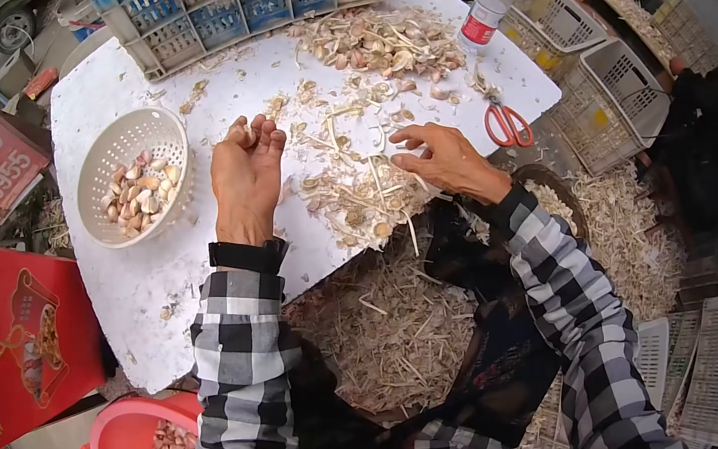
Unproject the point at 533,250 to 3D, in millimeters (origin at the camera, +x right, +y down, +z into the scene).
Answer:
(176, 25, 273)

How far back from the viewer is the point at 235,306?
0.752 ft

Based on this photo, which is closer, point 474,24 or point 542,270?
point 542,270

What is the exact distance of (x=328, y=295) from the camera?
661 millimetres

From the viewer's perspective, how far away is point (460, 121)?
1.560ft

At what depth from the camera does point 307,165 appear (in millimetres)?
428

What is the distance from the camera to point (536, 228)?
0.272 metres

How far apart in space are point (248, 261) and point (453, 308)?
0.554 meters

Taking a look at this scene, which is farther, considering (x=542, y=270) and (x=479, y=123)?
(x=479, y=123)

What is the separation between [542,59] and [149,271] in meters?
1.047

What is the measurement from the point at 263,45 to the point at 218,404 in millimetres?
545

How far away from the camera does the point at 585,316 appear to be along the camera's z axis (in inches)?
9.25

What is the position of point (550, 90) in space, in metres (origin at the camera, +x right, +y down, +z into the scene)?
(0.411, -0.289, 0.519)

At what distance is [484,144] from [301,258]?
1.119ft

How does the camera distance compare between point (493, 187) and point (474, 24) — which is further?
point (474, 24)

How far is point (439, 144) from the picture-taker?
32.9 centimetres

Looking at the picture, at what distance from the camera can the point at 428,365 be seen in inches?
25.21

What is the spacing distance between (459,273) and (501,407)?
0.267 m

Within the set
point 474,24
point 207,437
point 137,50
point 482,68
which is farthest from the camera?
point 482,68

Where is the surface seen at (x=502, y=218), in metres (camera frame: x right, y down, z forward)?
(0.148, -0.007, 0.292)

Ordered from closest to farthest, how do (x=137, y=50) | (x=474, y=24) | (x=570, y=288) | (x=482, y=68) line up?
(x=570, y=288) → (x=137, y=50) → (x=474, y=24) → (x=482, y=68)

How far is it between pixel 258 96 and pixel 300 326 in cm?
48.9

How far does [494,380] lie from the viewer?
0.334m
